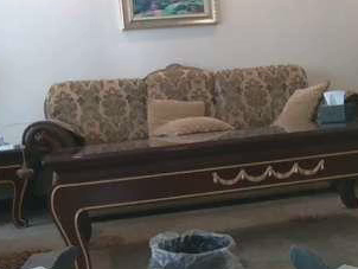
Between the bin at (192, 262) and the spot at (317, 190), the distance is 2.09 m.
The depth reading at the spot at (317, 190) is 3.08 m.
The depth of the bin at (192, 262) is 1.18 m.
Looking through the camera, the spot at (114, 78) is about 3.61 m away.
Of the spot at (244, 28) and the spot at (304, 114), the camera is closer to the spot at (304, 114).
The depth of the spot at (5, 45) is 3.67 m.
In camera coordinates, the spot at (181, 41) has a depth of 3.93 m.
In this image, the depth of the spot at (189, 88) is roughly 3.65 m.
